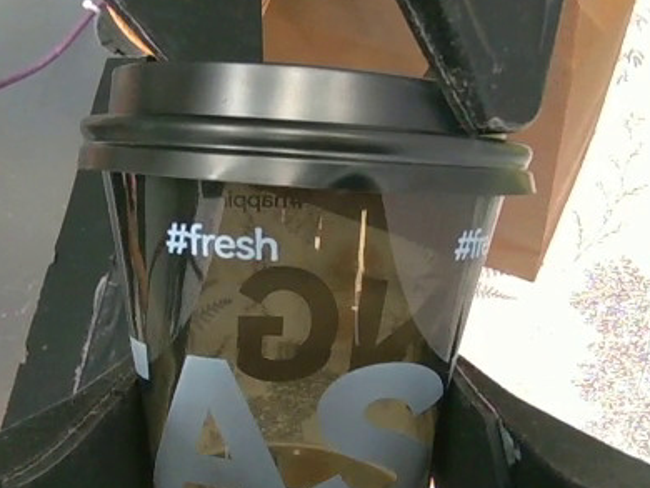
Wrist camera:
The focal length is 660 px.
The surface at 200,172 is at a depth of 9 centimeters.
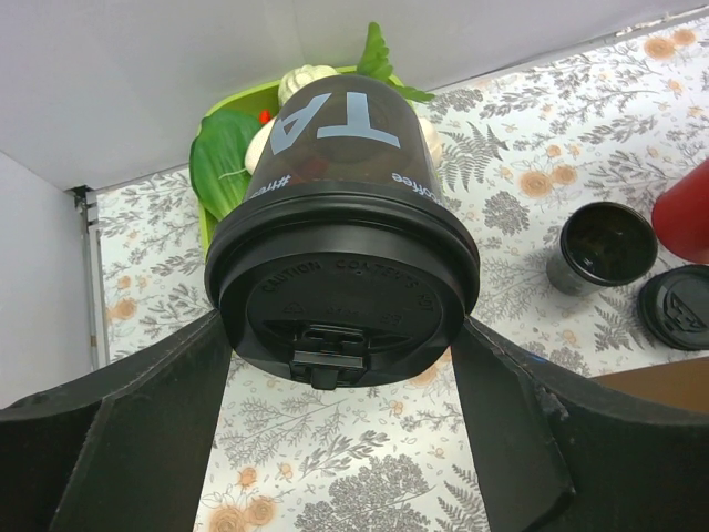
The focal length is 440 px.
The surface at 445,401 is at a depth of 50 centimeters.
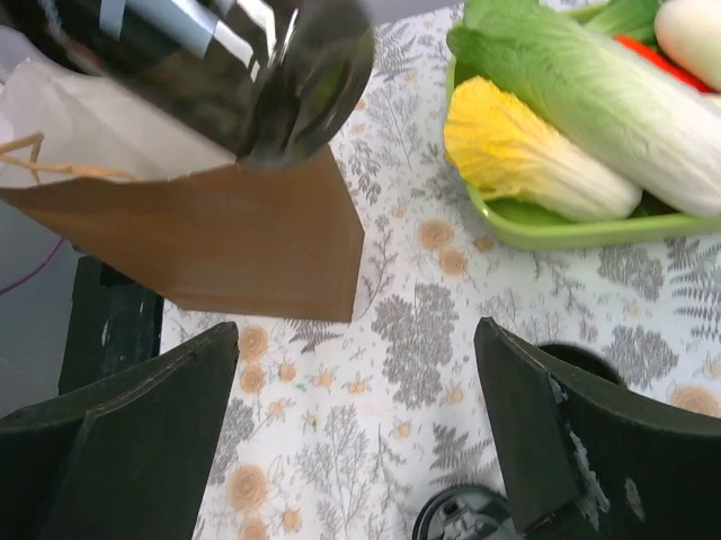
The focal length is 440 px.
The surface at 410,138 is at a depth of 56 centimeters.
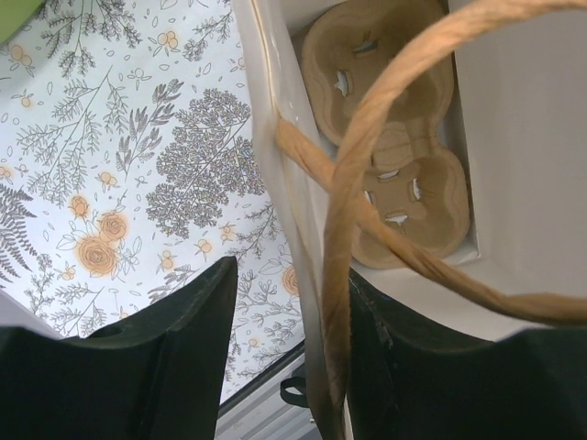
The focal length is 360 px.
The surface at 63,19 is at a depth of 31 centimeters.
